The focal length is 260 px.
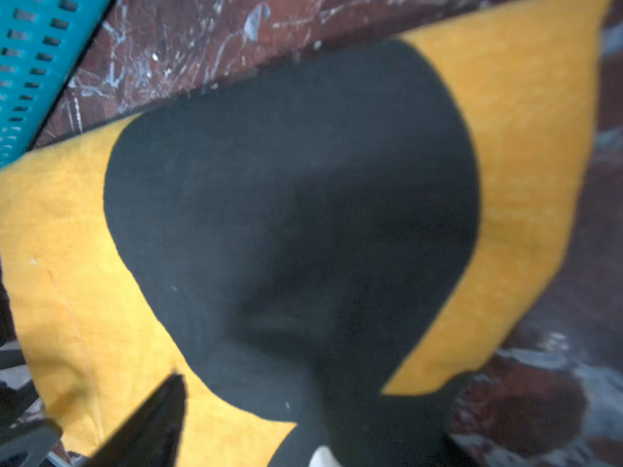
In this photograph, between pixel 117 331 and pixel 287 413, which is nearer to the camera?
pixel 287 413

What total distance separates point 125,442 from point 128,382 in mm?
120

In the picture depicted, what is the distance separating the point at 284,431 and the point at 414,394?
0.195 feet

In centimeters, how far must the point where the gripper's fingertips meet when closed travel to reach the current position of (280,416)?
2.4

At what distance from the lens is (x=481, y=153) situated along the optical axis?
0.231ft

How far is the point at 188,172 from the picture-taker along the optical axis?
99 millimetres

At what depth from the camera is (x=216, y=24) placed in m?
0.101

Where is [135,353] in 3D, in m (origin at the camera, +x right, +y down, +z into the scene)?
(-0.102, 0.065, 0.139)

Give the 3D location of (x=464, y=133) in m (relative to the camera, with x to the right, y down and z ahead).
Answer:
(0.037, -0.023, 0.071)

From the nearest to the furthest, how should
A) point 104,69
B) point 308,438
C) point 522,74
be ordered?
point 522,74
point 308,438
point 104,69

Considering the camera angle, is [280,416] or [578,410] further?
[280,416]

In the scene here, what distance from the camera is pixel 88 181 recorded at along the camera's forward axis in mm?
123

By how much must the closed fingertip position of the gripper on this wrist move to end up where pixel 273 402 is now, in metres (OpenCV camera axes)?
(-0.005, 0.014, 0.012)

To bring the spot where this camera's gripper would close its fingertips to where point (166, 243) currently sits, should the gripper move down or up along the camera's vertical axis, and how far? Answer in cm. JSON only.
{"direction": "up", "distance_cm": 4.7}

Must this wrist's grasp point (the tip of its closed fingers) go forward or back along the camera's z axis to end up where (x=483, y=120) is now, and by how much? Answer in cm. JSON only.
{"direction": "back", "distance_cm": 2.4}

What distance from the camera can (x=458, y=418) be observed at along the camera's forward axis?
0.092m

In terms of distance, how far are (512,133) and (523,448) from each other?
85 mm

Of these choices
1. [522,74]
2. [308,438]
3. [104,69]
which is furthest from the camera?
[104,69]

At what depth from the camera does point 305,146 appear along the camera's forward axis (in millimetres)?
81

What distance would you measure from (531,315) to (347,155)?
65mm

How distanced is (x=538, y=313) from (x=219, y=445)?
139 millimetres

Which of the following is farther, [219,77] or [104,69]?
[104,69]

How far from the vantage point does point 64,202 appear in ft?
0.440

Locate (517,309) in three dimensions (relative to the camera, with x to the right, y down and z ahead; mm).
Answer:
(55, 19, 79)

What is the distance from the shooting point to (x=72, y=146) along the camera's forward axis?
4.95 inches

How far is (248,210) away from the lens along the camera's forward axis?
0.300 feet

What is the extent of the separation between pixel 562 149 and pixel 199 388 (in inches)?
6.03
